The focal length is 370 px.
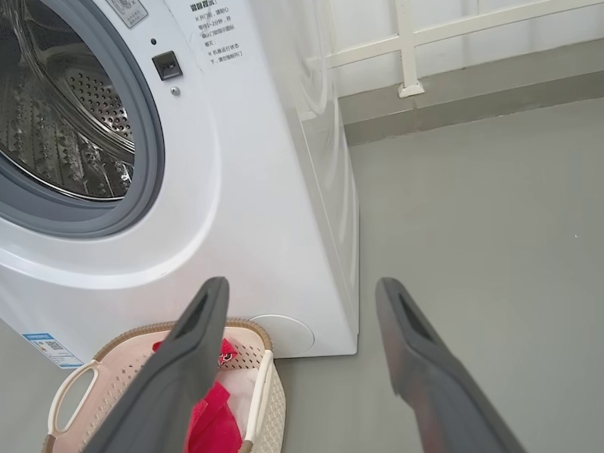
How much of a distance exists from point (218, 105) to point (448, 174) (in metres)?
0.730

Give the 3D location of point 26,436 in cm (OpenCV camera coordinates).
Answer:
(-50.2, 38.2, 62.8)

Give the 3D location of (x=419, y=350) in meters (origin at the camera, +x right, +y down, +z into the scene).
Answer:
(0.025, 0.027, 0.080)

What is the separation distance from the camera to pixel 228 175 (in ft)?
1.288

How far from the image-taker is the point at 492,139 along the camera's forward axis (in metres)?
1.015

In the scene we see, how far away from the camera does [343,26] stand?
1212mm

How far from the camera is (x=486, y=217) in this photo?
77.2cm

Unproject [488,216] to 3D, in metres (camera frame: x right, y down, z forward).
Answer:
(0.377, -0.020, 0.775)

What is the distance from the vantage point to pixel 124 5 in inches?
12.83

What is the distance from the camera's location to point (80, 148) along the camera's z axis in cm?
75.8

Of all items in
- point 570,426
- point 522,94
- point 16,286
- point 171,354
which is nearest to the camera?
point 171,354

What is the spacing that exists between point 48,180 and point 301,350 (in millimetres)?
462

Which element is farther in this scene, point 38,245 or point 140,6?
point 38,245

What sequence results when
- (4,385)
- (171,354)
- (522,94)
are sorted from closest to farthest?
(171,354)
(4,385)
(522,94)

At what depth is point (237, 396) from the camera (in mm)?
536

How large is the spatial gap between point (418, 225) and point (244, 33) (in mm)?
598

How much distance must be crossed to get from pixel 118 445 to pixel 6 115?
805 mm

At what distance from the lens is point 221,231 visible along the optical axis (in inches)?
17.25

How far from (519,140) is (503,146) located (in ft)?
0.140

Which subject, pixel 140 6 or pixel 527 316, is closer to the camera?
pixel 140 6

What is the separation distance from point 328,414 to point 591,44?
1303 mm

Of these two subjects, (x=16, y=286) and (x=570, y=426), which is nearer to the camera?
(x=570, y=426)

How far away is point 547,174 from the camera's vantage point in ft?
2.710
